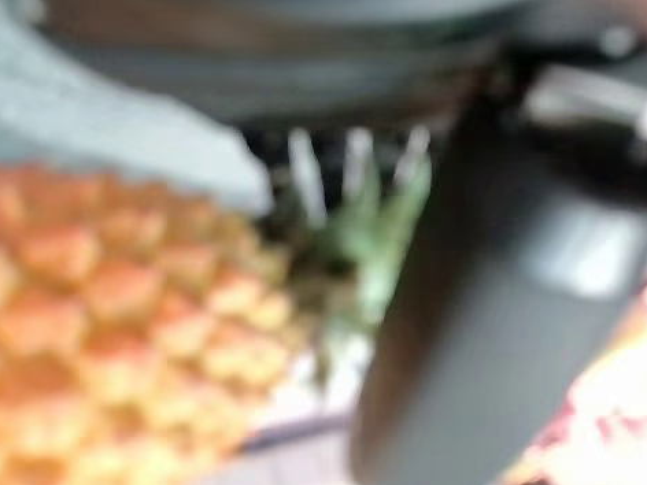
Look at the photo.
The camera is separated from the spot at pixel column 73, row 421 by 62 mm.
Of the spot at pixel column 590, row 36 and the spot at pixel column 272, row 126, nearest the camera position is the spot at pixel column 590, row 36.
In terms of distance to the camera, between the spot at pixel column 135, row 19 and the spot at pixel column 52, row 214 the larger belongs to the spot at pixel column 52, row 214.
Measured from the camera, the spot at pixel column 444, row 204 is 60 mm away.
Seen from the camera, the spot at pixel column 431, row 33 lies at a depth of 49 mm.
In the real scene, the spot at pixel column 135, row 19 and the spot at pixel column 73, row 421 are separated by 55 mm, point to point.
